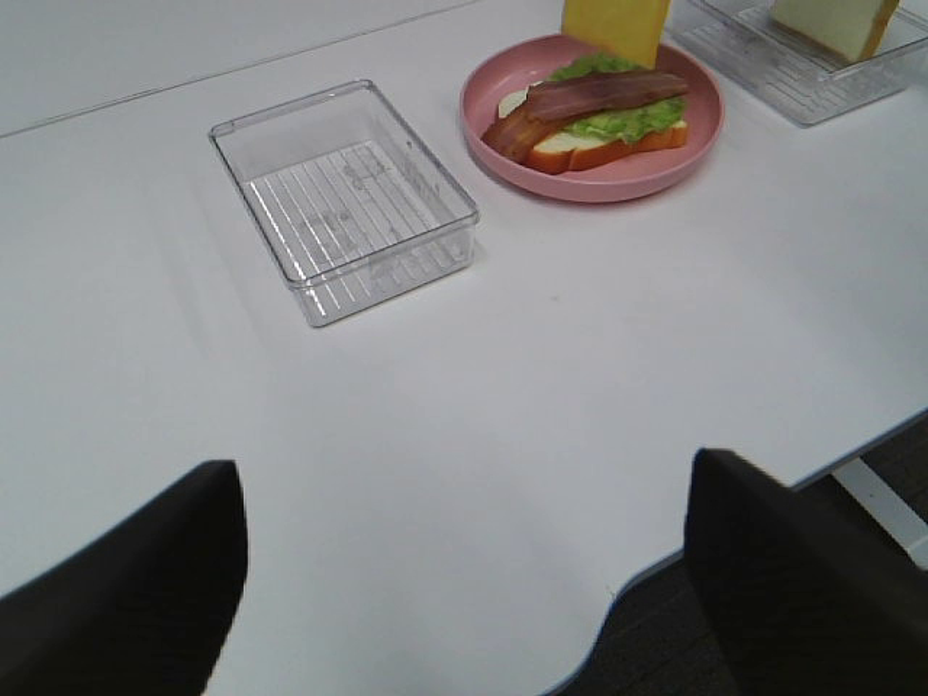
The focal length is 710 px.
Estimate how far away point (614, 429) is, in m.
0.411
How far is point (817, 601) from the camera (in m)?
0.083
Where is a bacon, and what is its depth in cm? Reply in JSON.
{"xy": [595, 93], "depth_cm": 56.7}
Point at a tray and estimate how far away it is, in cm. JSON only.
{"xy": [363, 218], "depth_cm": 53.8}
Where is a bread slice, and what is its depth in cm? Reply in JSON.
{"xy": [561, 152], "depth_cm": 54.5}
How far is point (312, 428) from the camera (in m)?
0.419
